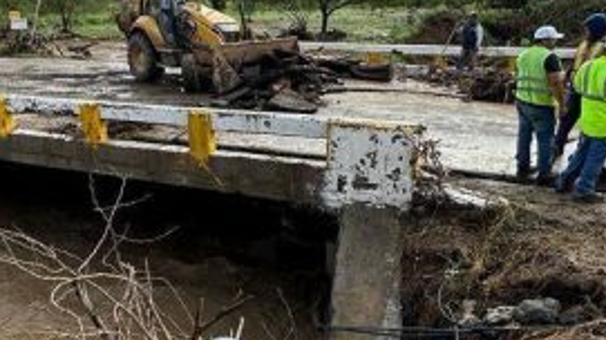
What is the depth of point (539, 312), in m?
3.732
